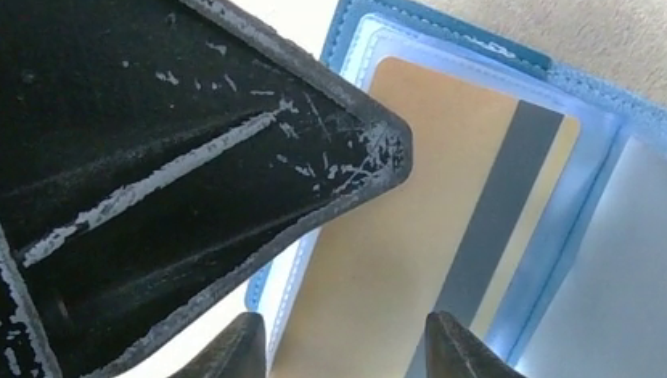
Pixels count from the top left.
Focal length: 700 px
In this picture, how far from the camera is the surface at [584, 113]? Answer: 15.3 centimeters
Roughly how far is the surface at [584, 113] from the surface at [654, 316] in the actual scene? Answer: 4.6 centimeters
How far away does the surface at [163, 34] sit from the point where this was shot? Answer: 9.9 centimeters
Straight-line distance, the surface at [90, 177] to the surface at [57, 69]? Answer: 1.5 centimeters
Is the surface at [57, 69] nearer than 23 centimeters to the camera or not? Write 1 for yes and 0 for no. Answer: 1
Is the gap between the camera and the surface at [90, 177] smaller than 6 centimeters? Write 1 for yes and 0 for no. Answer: 0
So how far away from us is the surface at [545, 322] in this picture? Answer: 16.2 centimeters
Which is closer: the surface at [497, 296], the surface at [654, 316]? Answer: The surface at [654, 316]
